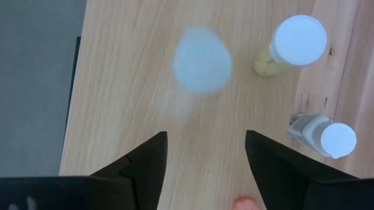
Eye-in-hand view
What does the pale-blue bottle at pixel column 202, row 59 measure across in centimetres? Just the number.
4.9
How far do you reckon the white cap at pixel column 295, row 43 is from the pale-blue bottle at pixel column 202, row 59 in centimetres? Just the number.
7.7
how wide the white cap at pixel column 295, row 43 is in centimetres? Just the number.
2.7
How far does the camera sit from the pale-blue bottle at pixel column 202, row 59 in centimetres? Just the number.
16.0
